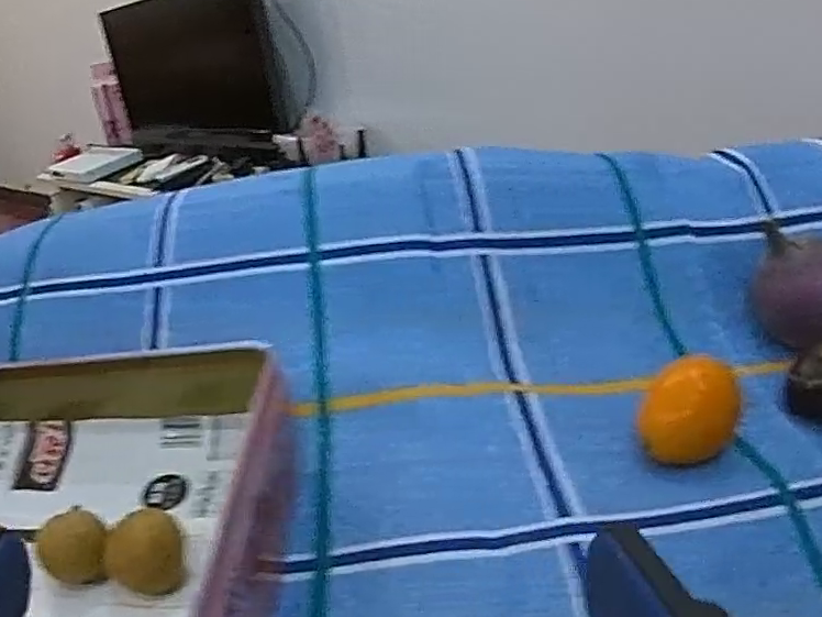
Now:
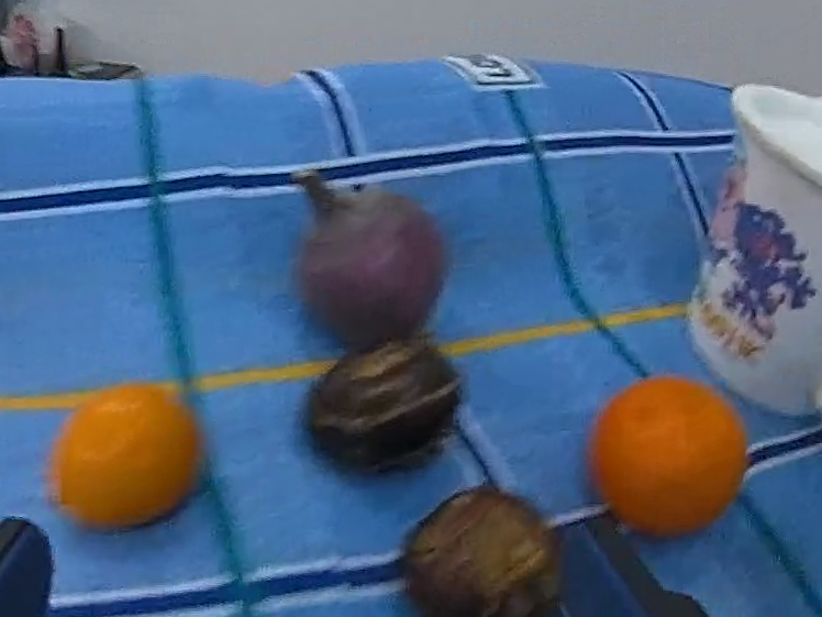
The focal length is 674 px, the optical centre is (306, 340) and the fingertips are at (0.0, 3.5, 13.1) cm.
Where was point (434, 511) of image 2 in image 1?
out of view
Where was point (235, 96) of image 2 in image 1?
[674, 168]
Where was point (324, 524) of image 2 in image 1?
[820, 456]
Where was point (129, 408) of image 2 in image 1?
[691, 380]
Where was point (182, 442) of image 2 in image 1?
[731, 403]
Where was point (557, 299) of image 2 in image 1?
out of view
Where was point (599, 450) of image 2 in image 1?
out of view
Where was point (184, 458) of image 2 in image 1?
[731, 414]
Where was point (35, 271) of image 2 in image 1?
[552, 295]
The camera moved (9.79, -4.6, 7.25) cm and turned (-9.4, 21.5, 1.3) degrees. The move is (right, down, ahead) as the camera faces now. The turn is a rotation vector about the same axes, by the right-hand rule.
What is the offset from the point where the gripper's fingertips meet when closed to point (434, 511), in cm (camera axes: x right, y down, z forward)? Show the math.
Match in image 1: out of view, so can't triangulate
Depth: about 15.8 cm
Right of the camera: about 3.1 cm
Down from the camera: about 4.2 cm
Offset = (right, down, depth) - fingertips = (3.1, 4.2, 15.8) - (0.0, 3.5, 13.1) = (3.1, 0.7, 2.7) cm
Between the fingers? no
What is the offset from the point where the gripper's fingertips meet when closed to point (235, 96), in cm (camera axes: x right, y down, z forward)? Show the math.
Match in image 1: (674, 168)
Lens distortion: too large to triangulate
Depth: about 26.1 cm
Right of the camera: about -2.9 cm
Down from the camera: about -9.9 cm
Offset = (right, down, depth) - fingertips = (-2.9, -9.9, 26.1) - (0.0, 3.5, 13.1) = (-2.9, -13.4, 13.0) cm
Between the fingers? no
